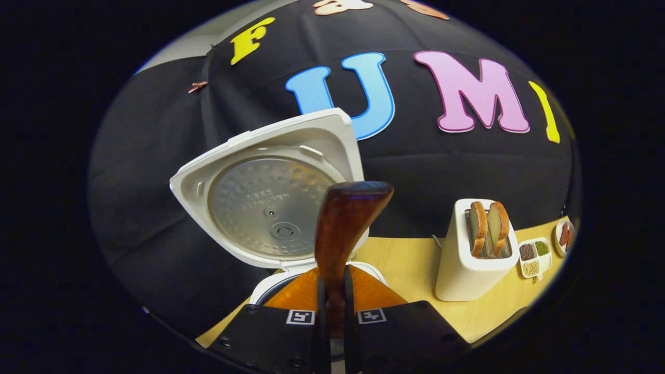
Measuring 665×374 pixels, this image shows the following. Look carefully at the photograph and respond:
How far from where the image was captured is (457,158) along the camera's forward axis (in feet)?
1.141

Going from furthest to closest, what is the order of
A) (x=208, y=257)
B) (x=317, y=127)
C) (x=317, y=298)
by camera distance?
1. (x=208, y=257)
2. (x=317, y=127)
3. (x=317, y=298)

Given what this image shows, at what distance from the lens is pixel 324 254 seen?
0.092 metres

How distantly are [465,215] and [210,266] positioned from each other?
3.694 ft

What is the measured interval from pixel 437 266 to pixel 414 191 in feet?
0.829

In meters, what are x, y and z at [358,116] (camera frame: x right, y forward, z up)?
(0.070, 0.407, 0.226)

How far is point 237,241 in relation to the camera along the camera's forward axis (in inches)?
8.72

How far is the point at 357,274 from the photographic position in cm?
11.8

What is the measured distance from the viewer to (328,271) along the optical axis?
0.325 feet

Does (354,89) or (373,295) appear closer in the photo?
(373,295)

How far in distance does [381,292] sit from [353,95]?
1.562 ft

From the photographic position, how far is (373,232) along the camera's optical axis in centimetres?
57.4

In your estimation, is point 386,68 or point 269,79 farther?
point 269,79

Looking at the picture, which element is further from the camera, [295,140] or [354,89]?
[354,89]

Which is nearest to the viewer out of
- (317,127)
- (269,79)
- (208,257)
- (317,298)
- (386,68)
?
(317,298)

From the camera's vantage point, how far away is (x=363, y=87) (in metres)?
0.363

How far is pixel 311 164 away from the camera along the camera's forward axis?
160mm

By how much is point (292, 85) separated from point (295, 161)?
0.446 meters

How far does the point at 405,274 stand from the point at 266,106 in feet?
2.335

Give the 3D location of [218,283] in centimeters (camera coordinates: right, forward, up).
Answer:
(-65.6, 62.0, -61.4)

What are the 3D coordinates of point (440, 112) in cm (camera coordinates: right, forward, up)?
(28.0, 31.7, 22.5)

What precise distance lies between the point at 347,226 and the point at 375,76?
17.94 inches

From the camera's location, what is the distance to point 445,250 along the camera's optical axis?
283mm
